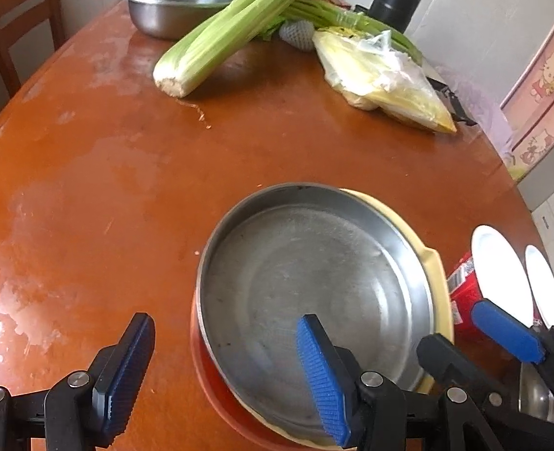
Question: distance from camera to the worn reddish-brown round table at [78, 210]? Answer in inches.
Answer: roughly 6.7in

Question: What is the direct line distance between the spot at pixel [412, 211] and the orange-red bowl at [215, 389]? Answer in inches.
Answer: roughly 9.8in

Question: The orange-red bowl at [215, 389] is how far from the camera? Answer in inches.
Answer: roughly 4.6in

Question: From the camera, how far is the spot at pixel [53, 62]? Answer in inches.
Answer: roughly 9.8in

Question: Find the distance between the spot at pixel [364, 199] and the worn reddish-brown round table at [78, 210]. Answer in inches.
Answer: roughly 7.5in

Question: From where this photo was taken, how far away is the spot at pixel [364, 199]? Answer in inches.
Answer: roughly 7.6in

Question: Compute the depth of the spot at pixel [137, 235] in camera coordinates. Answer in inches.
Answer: roughly 6.9in

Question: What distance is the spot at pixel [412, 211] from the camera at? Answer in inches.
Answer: roughly 11.2in

